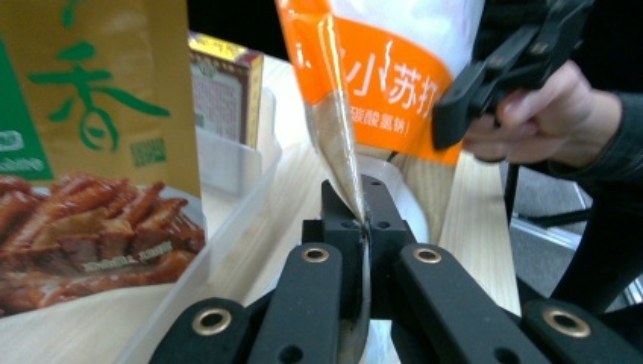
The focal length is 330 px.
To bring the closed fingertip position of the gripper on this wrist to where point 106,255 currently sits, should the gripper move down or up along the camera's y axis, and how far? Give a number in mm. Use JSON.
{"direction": "down", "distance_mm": 31}

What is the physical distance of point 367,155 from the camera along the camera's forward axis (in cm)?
13.8

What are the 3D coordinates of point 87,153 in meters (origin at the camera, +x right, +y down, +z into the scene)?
(-0.099, -0.012, 0.138)

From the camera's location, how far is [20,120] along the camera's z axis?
0.395 feet

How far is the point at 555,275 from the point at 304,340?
1.50 m

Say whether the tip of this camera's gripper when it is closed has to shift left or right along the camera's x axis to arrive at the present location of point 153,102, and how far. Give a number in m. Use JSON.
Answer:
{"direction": "left", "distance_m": 0.080}

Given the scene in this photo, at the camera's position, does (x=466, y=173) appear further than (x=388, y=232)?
Yes

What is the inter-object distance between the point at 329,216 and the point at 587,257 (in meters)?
0.51

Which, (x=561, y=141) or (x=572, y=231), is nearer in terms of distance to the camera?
(x=561, y=141)

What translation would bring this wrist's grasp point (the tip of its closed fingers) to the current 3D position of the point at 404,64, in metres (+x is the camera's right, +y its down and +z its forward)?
(0.024, -0.056, 0.022)

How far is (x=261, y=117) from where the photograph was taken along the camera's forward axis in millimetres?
260

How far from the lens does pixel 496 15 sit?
18.5 centimetres

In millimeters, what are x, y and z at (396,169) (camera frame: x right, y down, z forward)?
(34, -6, 150)

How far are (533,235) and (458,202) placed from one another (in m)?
1.28

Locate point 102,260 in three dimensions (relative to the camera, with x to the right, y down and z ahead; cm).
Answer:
(-11.7, 4.2, 17.5)

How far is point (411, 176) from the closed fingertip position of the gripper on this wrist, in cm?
5.7

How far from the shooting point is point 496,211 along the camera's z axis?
34.6 centimetres

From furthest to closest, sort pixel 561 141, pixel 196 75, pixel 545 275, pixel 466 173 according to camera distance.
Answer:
1. pixel 545 275
2. pixel 466 173
3. pixel 561 141
4. pixel 196 75

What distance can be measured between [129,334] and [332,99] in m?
0.19

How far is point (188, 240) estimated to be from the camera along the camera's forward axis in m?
0.19

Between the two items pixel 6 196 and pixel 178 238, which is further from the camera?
pixel 178 238

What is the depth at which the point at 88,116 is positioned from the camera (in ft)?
0.43

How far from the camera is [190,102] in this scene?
0.14 m

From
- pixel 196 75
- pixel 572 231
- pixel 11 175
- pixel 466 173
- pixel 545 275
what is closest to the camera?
pixel 11 175

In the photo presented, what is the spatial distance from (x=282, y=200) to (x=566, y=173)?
25.2 cm

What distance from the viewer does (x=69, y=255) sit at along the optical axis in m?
0.17

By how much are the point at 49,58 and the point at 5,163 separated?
4.7 centimetres
